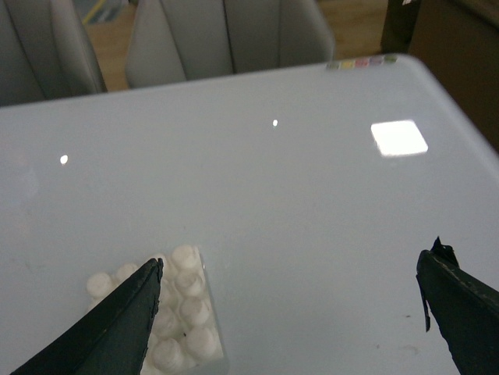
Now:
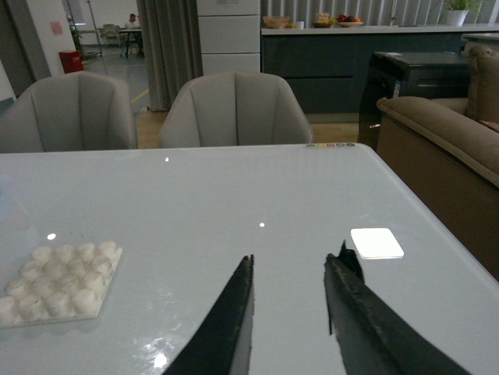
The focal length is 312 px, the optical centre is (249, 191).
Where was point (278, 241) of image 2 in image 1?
[293, 255]
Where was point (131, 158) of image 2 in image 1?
[91, 109]
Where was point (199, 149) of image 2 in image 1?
[180, 84]
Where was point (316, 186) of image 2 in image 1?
[344, 141]
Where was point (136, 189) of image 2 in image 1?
[98, 165]
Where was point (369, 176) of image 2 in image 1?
[419, 117]
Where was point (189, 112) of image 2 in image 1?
[161, 25]
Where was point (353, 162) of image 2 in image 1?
[395, 92]
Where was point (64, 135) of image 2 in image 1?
[9, 72]
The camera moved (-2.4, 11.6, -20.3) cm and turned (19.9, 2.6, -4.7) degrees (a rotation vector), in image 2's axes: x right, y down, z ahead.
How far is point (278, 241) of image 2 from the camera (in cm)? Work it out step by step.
In image 1: (293, 255)
Lens distortion: small
Corrected for the turn = (293, 255) rotated by (-19.9, -2.6, 4.7) degrees = (273, 385)
Parallax in y = 385 - 241 = 144 px
Pixels from centre = 385 - 191 = 194 px
Depth = (focal length * move down - pixels from centre * move ahead) / parallax = (312 * 11.6 - 194 * (-20.3)) / 144 = (3619.2 - (-3938.2)) / 144 = 7557.4 / 144 = 52.5 cm
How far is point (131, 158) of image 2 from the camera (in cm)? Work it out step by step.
In image 1: (91, 109)
Lens distortion: small
Corrected for the turn = (91, 109) rotated by (-19.9, -2.6, 4.7) degrees = (82, 206)
Parallax in x = 82 - 131 = -49 px
Pixels from centre = 82 - 249 = -167 px
Depth = (focal length * move right - pixels from centre * move ahead) / parallax = (312 * (-2.4) - (-167) * (-20.3)) / (-49) = (-748.8 - 3390.1) / (-49) = -4138.9 / (-49) = 84.5 cm
